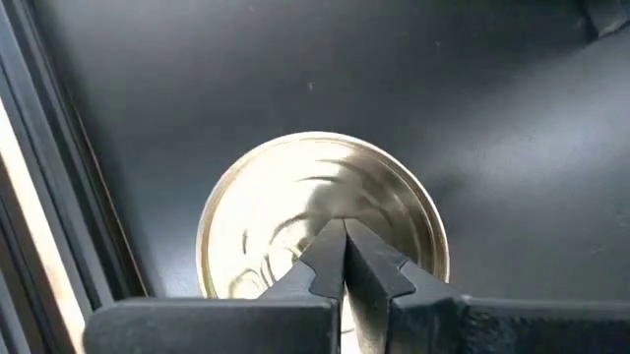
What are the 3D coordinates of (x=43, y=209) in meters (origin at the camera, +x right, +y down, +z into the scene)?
(-0.140, 0.015, 0.161)

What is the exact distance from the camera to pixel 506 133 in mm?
141

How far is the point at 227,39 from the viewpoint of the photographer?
0.519 feet

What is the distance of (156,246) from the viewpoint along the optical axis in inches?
6.72

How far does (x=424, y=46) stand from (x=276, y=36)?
7.1cm

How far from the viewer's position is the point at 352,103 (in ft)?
0.495

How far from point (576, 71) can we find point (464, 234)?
0.278 ft

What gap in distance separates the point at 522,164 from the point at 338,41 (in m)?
0.101

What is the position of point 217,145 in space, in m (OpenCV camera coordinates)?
(-0.051, -0.018, 0.162)

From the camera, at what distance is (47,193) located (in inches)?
6.29

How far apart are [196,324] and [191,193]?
142 mm

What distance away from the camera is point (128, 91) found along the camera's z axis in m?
0.168

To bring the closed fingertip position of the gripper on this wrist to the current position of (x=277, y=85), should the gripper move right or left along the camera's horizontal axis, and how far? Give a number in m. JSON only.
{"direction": "left", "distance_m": 0.030}

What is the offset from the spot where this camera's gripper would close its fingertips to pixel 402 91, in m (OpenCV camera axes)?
(0.029, -0.060, 0.038)

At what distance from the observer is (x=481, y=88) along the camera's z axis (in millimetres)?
142

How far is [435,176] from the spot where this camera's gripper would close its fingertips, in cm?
6.1

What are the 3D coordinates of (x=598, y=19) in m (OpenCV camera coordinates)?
(0.119, -0.068, 0.133)

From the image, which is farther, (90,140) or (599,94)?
(90,140)

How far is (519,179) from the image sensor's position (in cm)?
14.1

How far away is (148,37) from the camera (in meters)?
0.164

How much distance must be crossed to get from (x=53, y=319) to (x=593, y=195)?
0.270 metres

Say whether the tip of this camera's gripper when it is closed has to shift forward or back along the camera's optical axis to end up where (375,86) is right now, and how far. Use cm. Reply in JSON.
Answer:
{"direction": "forward", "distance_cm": 3.9}

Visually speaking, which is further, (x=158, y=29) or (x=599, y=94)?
(x=158, y=29)
